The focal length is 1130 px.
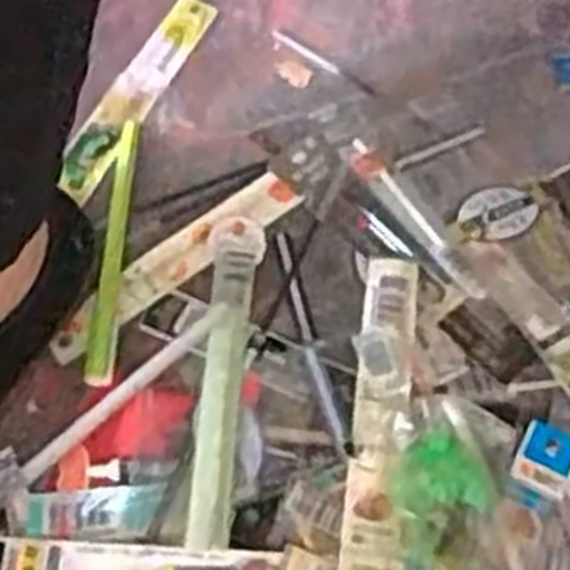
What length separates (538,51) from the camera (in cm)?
65.8

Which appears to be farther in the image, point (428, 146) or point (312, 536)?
point (428, 146)

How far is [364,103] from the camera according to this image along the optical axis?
0.638m

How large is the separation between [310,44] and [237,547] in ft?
0.970

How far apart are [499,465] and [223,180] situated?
21.1 cm

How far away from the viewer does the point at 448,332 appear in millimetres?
577

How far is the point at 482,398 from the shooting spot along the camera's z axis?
565mm

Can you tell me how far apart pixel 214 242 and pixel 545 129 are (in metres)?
0.201

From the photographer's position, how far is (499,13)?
2.186ft

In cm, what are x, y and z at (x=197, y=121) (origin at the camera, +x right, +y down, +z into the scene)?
(-4.9, -9.1, 62.5)

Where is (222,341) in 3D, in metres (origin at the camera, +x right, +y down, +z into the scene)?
(-0.031, 0.027, 0.560)

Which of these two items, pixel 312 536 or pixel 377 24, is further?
pixel 377 24

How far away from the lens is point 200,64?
25.11 inches

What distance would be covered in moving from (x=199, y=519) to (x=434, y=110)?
260 mm

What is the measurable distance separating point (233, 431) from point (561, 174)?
0.767ft

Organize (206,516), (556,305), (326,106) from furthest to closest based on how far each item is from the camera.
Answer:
(326,106)
(556,305)
(206,516)

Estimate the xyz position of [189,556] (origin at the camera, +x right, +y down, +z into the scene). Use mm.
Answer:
(-42, 118, 511)

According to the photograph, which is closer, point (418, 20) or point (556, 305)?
point (556, 305)

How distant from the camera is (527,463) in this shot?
0.528 meters

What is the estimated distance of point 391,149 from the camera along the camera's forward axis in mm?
617

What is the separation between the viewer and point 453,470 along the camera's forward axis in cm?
51.1

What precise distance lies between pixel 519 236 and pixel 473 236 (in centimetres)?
2.6

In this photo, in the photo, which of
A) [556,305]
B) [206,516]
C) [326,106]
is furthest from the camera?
[326,106]
